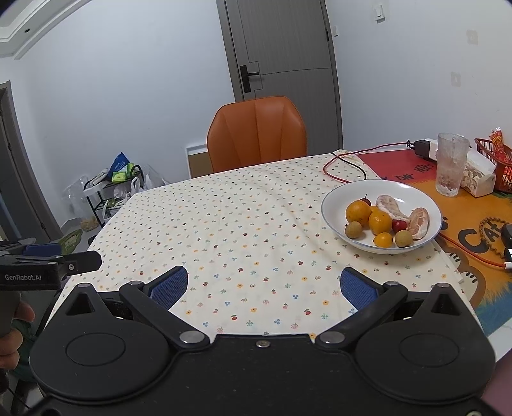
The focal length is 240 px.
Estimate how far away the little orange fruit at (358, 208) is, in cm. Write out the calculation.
Real size ≈ 3.5 cm
Opposite edges: (355, 221), (361, 200)
Apparent size = sqrt((361 - 355)^2 + (221 - 200)^2) = 22 px
Depth = focal length * real size / apparent size = 240 * 3.5 / 22 = 38.2 cm
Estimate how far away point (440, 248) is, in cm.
29.3
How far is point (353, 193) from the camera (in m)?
0.436
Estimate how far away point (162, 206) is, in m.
0.590
